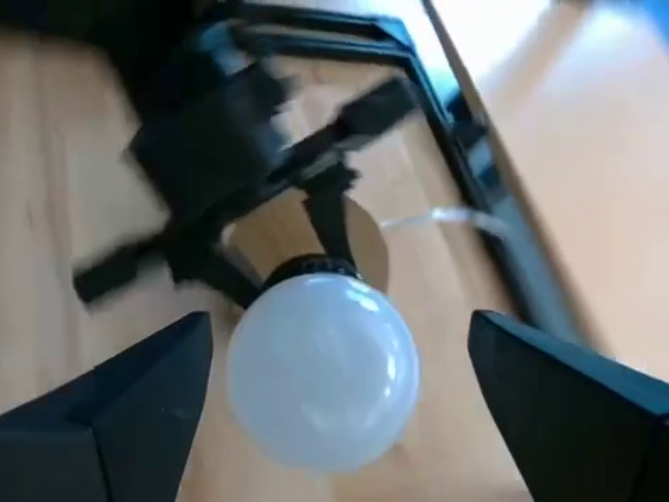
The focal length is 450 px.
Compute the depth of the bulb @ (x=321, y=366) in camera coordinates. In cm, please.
Approximately 14.0 centimeters.
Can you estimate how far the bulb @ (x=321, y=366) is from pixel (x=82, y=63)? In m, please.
About 0.467 meters.
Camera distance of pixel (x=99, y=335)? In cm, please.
About 34.7 centimeters from the camera.
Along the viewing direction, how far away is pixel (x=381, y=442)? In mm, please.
Pixel (x=381, y=442) sits about 133 millimeters away.
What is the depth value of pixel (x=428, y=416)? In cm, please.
About 43.3 centimeters from the camera.
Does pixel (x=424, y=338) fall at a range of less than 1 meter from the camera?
yes
